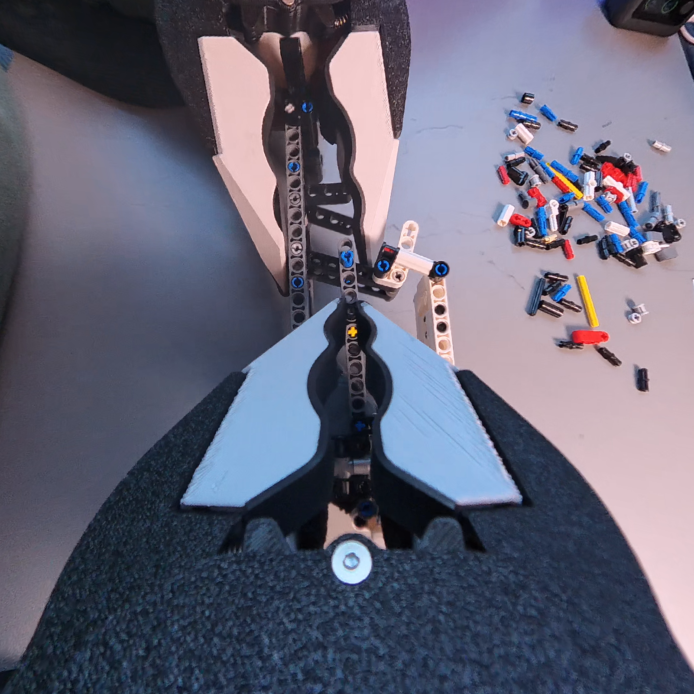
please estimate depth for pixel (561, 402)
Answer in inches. That's 9.0 inches.
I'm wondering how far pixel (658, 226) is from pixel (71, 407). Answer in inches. Straight line: 16.6 inches.
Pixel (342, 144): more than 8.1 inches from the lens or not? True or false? False.
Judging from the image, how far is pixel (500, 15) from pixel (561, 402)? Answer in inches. About 14.2 inches, straight-line.
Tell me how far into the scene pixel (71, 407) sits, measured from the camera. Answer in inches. 7.5 inches.
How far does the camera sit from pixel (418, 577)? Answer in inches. 2.0 inches from the camera.
